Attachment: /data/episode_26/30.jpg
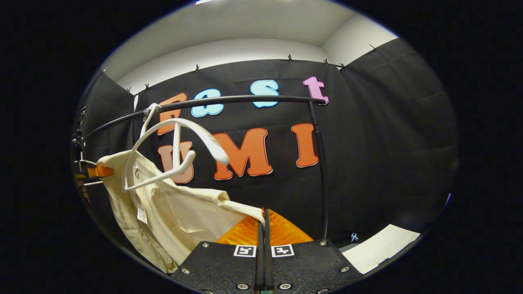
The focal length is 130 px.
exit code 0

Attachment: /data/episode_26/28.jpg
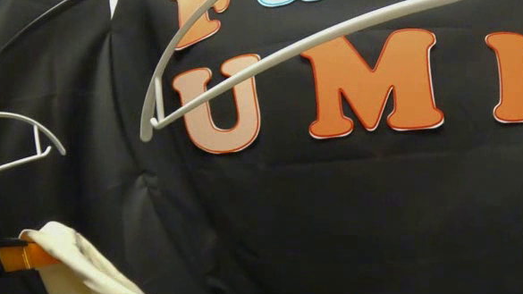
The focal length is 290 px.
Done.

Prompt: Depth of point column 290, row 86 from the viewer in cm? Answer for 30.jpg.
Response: It's roughly 85.5 centimetres from the lens.

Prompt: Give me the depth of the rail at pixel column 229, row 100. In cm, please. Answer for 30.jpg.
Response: 27.1 centimetres from the camera.

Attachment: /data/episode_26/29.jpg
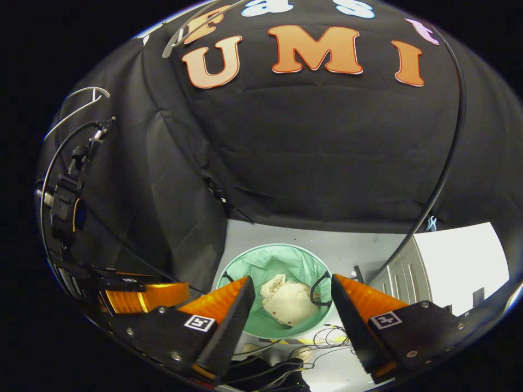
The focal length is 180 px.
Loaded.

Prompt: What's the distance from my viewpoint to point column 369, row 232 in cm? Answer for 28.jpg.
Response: Point column 369, row 232 sits about 81.6 centimetres away.

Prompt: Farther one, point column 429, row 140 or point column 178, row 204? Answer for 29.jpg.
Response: Point column 178, row 204, I'd say.

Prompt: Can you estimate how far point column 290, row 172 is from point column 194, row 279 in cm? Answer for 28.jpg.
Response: Roughly 61.8 centimetres.

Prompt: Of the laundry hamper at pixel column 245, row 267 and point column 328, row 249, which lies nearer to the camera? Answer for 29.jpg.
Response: The laundry hamper at pixel column 245, row 267 is closest.

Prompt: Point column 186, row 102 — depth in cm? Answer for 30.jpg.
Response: Looks like 23.8 centimetres.

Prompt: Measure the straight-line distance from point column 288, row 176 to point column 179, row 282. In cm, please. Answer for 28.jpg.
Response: 64.5 centimetres or so.

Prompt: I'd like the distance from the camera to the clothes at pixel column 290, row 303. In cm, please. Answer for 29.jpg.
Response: Depth: 69.4 centimetres.

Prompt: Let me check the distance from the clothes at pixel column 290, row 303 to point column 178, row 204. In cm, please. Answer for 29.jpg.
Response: Looks like 86.8 centimetres.

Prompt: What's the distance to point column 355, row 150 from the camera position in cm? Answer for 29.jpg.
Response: Depth: 75.1 centimetres.

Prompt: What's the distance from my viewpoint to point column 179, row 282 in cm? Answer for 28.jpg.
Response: I'd estimate 97.5 centimetres.

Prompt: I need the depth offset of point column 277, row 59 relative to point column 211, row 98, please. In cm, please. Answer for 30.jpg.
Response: Just about 65.1 centimetres.

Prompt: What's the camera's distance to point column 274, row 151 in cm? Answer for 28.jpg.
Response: 89.0 centimetres, roughly.

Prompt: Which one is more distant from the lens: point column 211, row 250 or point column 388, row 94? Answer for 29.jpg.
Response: My answer is point column 211, row 250.

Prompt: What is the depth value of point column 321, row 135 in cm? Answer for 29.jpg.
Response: 75.9 centimetres or so.

